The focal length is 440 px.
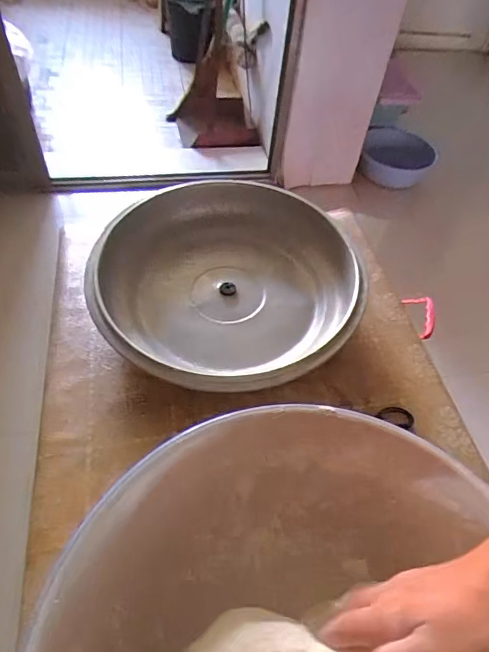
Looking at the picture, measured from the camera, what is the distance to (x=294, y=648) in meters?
0.323

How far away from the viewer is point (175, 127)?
6.217ft

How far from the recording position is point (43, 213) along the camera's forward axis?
58.69 inches

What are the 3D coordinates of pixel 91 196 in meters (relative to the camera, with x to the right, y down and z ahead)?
(-0.523, -0.442, 1.508)

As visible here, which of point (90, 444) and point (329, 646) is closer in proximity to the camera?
point (329, 646)

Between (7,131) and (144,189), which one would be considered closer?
(7,131)

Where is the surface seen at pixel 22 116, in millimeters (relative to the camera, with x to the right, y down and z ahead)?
(-652, -615, 1300)

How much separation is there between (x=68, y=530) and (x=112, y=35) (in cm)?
247.0

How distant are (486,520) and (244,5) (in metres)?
1.866

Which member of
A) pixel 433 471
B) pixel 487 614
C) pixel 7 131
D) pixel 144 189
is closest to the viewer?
pixel 487 614

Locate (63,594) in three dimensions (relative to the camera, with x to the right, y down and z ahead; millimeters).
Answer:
(-125, 186, 307)

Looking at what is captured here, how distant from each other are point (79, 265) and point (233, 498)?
0.434 m

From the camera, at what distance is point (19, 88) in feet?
4.151

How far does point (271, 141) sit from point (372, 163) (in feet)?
1.414

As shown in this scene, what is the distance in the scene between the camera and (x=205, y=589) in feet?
1.390

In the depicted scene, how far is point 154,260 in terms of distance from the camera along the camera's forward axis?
666 mm

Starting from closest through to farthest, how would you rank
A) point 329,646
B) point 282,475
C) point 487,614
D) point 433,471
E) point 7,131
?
point 487,614 < point 329,646 < point 433,471 < point 282,475 < point 7,131

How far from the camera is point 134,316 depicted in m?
0.597

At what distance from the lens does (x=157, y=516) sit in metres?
0.383

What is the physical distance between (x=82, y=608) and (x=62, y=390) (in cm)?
28.1

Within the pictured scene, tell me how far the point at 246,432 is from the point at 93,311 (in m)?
0.254

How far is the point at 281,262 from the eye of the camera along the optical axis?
0.696m
